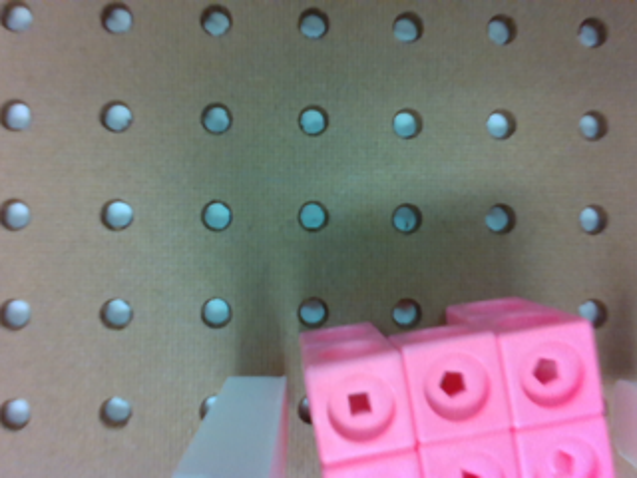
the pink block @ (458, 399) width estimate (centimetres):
2
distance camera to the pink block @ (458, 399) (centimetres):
12
